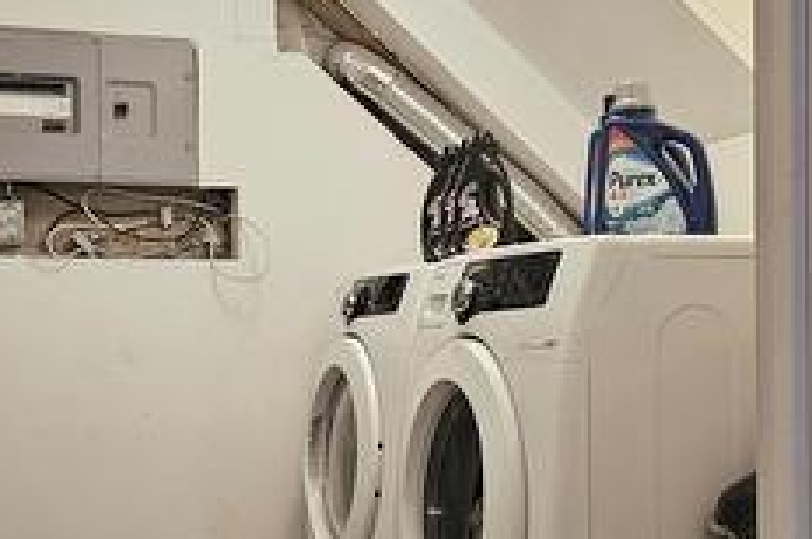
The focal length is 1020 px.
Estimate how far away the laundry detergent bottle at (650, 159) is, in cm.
171.1
